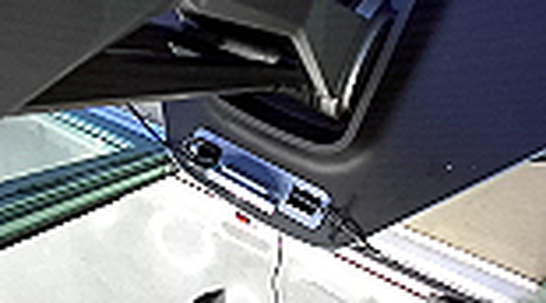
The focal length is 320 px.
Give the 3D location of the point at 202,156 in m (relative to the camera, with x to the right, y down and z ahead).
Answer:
(-0.103, 0.008, 0.470)

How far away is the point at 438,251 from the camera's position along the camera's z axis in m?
0.596

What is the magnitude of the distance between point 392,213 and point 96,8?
343 mm

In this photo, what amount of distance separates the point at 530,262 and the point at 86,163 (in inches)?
37.15

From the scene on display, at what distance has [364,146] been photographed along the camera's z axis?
1.170 feet

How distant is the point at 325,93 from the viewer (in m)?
0.291

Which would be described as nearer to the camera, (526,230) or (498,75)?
(498,75)

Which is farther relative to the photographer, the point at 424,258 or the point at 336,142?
the point at 424,258

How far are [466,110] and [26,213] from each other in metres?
0.764

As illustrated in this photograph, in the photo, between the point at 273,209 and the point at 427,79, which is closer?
the point at 427,79

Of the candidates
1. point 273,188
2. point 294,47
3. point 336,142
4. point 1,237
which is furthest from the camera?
point 1,237

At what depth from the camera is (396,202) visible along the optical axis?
1.169 feet

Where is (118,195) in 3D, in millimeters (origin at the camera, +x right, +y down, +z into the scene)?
(-383, 109, 797)

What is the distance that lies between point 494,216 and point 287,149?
0.402 meters

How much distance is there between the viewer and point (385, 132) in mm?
343

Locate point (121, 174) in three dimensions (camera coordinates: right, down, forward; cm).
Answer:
(-38.2, 5.8, 81.4)

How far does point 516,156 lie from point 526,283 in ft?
1.242

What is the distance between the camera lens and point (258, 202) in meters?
0.423

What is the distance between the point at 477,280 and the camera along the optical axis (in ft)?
1.809

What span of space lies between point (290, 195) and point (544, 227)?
43.4 centimetres

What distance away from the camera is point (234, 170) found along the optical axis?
45.7 centimetres

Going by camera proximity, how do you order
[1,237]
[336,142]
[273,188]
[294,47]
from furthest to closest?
1. [1,237]
2. [273,188]
3. [336,142]
4. [294,47]

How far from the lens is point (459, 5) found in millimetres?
314
